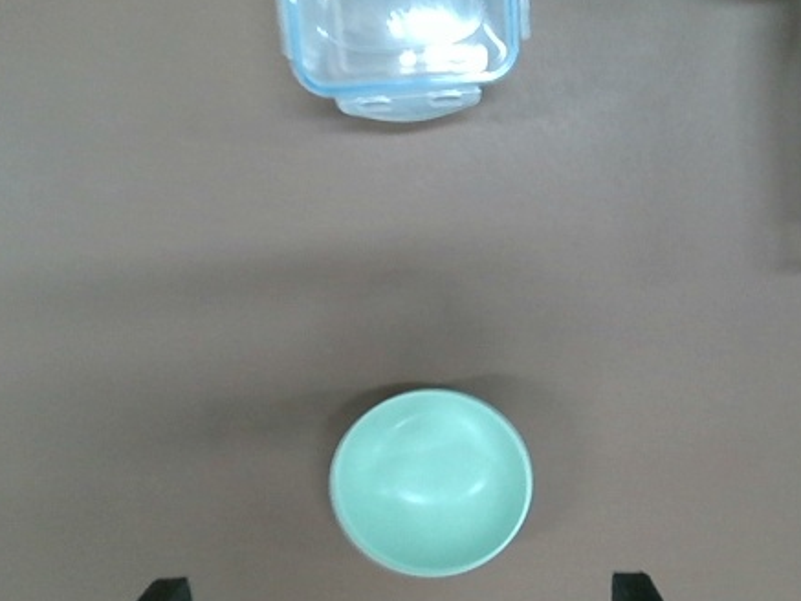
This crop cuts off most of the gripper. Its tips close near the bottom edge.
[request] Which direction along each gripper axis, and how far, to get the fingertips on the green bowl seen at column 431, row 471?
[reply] 0.1 centimetres right / 8.7 centimetres down / 35.3 centimetres forward.
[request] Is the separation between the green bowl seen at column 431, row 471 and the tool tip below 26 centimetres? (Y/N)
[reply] N.
